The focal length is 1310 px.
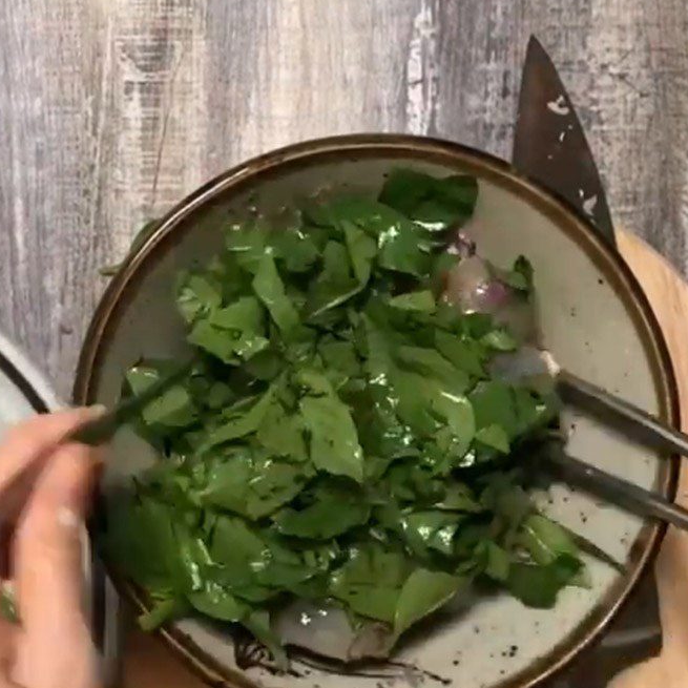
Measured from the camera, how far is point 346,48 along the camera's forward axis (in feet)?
3.30

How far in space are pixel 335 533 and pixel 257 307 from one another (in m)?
0.14

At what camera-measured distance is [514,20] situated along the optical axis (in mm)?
1014

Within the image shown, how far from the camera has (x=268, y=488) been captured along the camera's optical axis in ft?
2.46

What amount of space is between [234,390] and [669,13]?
1.59 feet

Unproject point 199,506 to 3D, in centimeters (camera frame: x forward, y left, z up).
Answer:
(76, 8, -9)

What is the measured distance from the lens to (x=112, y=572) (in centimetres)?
74

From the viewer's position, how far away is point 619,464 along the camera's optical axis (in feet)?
2.62

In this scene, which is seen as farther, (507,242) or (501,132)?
(501,132)

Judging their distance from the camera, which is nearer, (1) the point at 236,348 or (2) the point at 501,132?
(1) the point at 236,348

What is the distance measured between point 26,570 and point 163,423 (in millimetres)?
119

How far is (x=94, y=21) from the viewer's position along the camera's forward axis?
3.27ft

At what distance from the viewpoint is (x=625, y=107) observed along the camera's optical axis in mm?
1008

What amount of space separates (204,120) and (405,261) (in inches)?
11.0

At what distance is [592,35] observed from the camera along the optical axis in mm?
1014

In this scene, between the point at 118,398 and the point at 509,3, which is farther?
the point at 509,3

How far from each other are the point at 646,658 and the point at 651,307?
0.23 m

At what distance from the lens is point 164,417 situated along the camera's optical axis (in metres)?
0.77

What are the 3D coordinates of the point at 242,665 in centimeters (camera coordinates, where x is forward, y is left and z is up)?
(77, 6, -19)

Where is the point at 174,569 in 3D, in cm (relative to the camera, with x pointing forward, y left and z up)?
(76, 10, -13)

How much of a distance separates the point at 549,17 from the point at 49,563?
1.89 ft
